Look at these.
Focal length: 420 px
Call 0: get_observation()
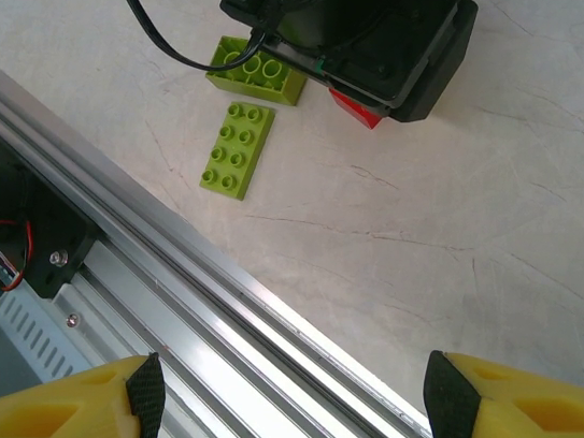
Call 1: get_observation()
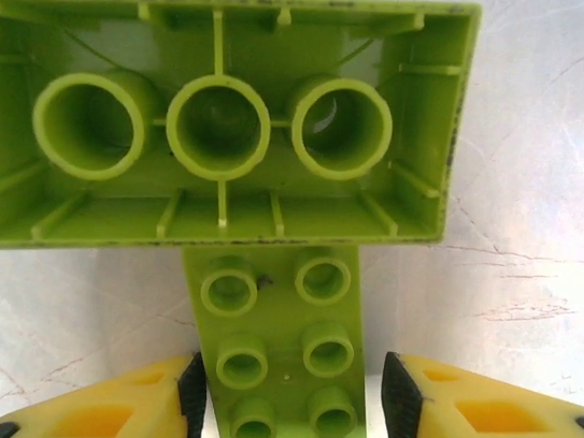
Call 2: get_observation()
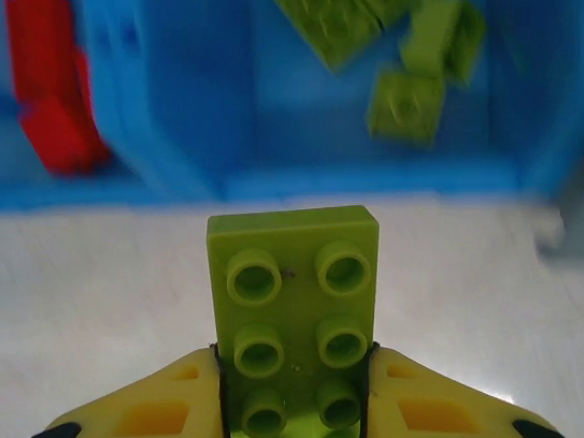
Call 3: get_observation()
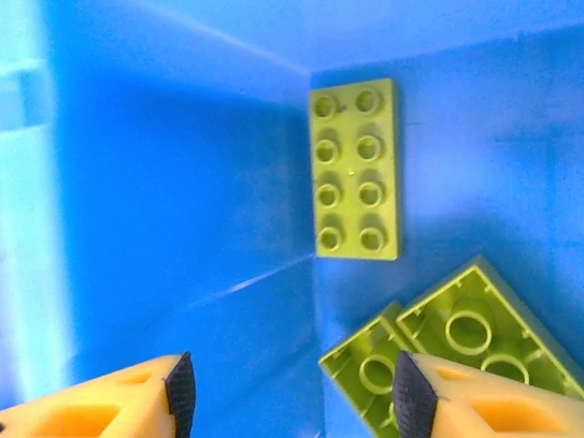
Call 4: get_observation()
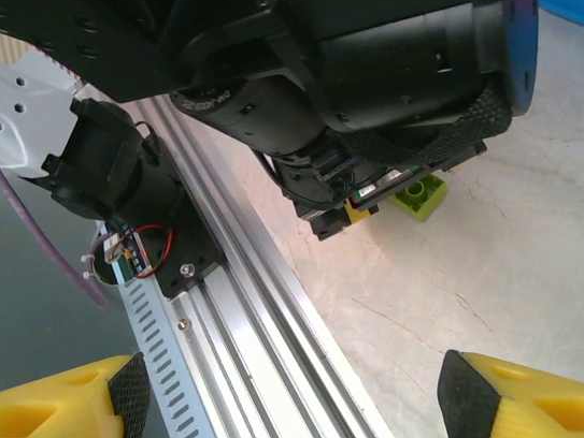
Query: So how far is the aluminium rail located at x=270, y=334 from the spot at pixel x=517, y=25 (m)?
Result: Approximately 0.289 m
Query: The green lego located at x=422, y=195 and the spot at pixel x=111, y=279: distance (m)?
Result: Approximately 0.323 m
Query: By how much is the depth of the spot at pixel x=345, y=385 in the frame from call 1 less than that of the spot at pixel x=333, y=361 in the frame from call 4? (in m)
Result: 0.228 m
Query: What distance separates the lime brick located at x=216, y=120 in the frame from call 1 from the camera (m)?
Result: Approximately 0.069 m
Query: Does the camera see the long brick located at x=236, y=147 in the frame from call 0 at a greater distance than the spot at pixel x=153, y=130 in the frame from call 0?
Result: No
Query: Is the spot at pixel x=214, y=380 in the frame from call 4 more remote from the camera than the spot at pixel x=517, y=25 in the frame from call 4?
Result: Yes
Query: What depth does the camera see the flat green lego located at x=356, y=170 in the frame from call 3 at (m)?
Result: Approximately 0.153 m
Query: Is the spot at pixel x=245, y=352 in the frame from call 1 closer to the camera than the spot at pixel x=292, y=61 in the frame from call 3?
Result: Yes
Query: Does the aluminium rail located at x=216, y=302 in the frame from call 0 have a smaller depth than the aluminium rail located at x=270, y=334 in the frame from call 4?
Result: Yes
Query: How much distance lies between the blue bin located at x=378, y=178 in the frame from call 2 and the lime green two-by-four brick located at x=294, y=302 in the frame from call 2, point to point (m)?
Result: Approximately 0.113 m
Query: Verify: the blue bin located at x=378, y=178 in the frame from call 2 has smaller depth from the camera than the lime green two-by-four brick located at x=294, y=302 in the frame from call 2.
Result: No
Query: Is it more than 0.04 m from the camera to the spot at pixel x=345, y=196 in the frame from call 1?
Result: Yes
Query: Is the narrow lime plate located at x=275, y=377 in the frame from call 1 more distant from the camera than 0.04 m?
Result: Yes
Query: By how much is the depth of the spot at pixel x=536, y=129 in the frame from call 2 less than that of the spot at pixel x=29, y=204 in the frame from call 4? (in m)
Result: 0.398 m
